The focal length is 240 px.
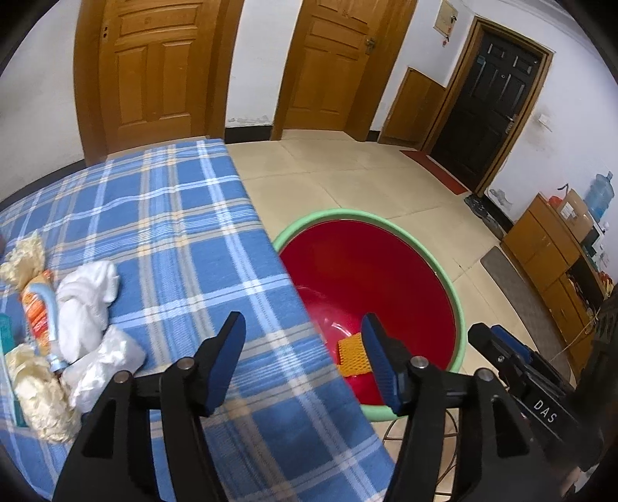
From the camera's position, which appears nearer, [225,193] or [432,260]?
[225,193]

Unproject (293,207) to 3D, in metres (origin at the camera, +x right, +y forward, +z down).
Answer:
(-0.061, 1.155, -0.238)

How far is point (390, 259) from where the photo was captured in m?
0.327

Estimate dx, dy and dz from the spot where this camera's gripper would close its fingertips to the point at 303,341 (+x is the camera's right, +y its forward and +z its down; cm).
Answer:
(-0.1, 3.8, 2.9)

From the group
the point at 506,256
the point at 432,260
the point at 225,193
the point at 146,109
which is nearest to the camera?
the point at 225,193

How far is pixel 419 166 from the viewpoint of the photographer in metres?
2.040

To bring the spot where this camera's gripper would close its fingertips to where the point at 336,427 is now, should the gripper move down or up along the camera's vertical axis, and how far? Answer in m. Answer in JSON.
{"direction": "down", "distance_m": 0.082}

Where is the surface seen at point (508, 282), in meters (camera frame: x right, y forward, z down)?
(1.422, 1.211, 0.186)

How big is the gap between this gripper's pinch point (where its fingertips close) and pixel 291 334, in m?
0.046

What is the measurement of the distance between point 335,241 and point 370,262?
7.0 cm

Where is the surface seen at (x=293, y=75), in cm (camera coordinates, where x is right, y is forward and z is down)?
(-8.2, 125.1, -120.4)

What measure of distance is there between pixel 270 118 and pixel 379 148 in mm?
1123

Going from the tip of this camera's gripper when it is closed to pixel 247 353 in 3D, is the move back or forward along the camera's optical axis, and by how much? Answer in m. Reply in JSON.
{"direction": "forward", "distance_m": 0.022}

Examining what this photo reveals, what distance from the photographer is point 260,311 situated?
17.5 cm

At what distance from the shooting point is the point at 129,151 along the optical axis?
47.06 inches

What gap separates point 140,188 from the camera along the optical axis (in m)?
0.228

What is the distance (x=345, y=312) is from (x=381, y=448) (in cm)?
33.0

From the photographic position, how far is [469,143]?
1913 millimetres

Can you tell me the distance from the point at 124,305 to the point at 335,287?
12.61 inches

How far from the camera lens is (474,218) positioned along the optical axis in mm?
1647

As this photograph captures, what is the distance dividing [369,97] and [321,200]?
130.3 cm

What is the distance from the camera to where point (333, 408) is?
0.139 metres

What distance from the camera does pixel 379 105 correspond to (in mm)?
1770

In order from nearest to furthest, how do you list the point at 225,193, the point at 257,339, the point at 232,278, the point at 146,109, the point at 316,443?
the point at 316,443, the point at 257,339, the point at 232,278, the point at 225,193, the point at 146,109

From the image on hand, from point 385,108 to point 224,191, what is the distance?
7.217 ft

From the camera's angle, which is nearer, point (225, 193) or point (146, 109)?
point (225, 193)
